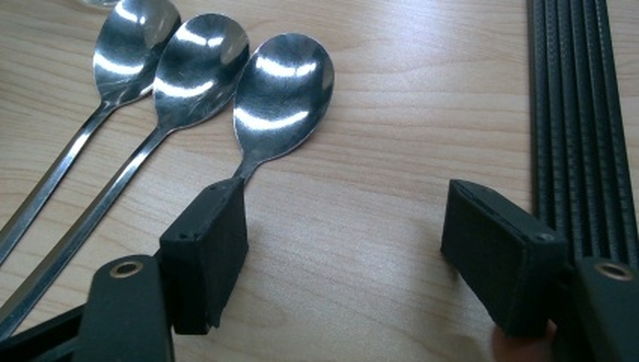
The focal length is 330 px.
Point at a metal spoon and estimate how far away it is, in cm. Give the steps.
Position in the image: (285, 86)
Edge pixels: (236, 89), (314, 128)
Apparent span = √((314 − 236)² + (128 − 89)²) = 87 px
Physical span ≈ 3.3 cm
Depth = focal length × physical span / apparent span = 330 × 3.3 / 87 = 12.5 cm
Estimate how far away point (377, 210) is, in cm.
11.3
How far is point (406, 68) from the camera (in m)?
0.149
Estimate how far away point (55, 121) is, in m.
0.129
